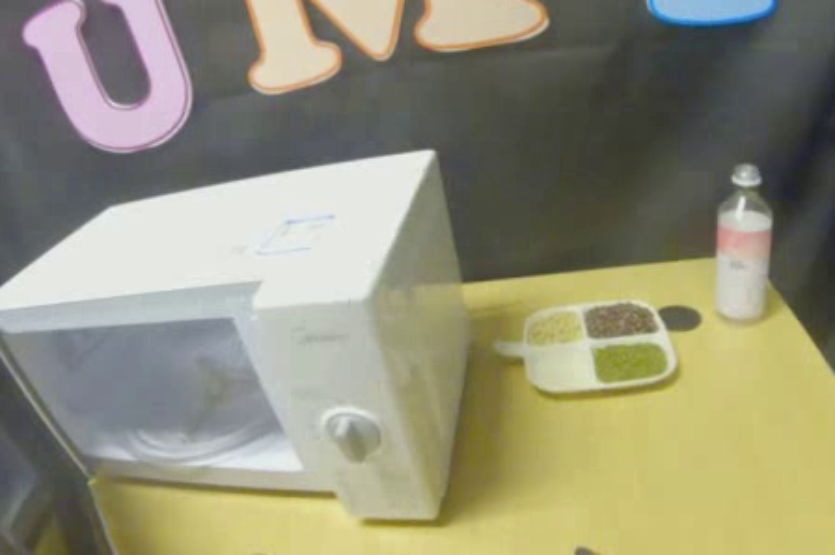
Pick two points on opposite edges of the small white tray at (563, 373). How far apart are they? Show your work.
Real span ≈ 17.6 cm
Edge pixels: (501, 354), (672, 340)
Span in the image = sqrt((672 - 501)^2 + (354 - 340)^2) = 172 px
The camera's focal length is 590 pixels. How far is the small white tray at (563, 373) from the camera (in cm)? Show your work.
Distance = focal length * real span / span in the image = 590 * 17.6 / 172 = 60.4 cm
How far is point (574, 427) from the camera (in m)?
0.506
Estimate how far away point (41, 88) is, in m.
0.685
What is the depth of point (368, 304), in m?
0.337
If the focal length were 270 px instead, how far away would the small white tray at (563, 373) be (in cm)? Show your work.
Distance = focal length * real span / span in the image = 270 * 17.6 / 172 = 27.6 cm
